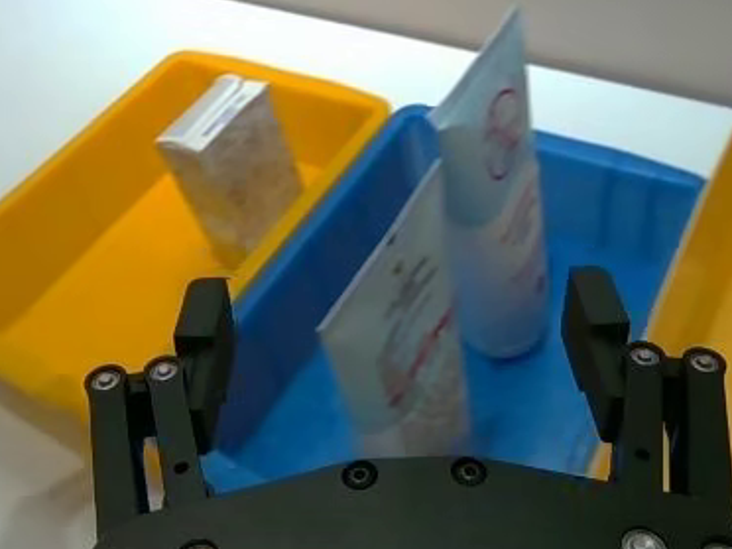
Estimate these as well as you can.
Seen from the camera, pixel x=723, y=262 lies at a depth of 38.3 cm.
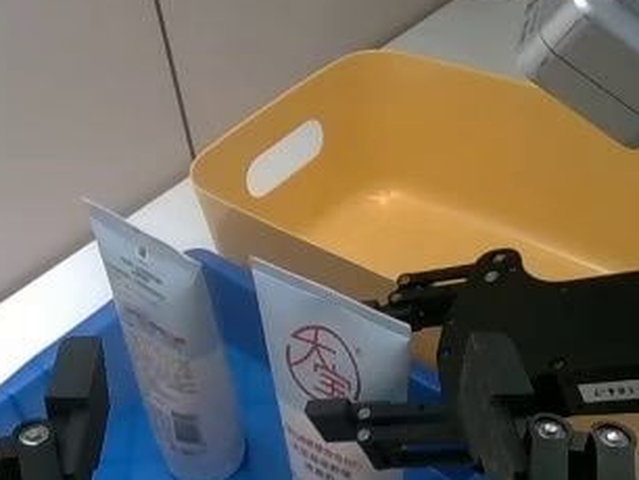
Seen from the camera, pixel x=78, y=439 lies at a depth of 15.5 cm.
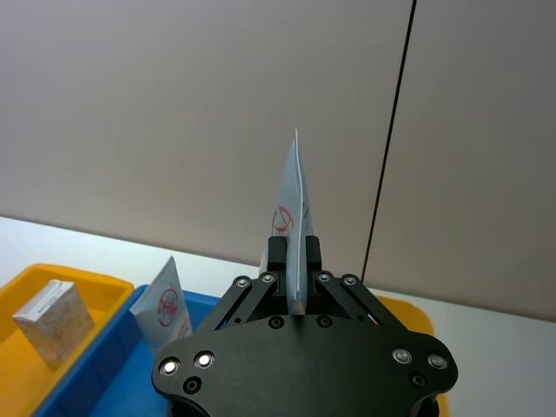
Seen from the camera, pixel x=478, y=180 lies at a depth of 39.8 cm.
